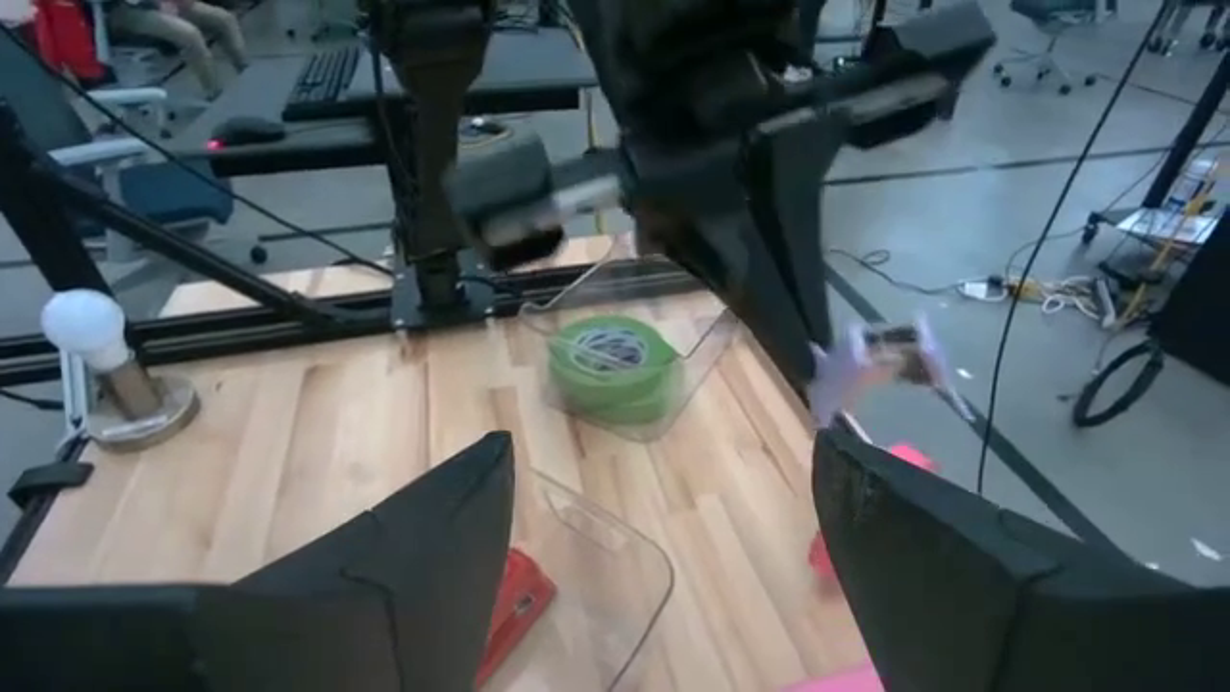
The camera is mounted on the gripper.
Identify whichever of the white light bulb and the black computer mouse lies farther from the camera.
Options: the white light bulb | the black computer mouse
the black computer mouse

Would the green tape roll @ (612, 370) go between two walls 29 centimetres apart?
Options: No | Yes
Yes

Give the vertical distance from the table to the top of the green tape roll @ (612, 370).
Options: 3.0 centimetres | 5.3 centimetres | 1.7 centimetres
5.3 centimetres

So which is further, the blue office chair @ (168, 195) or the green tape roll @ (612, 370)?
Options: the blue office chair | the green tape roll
the blue office chair

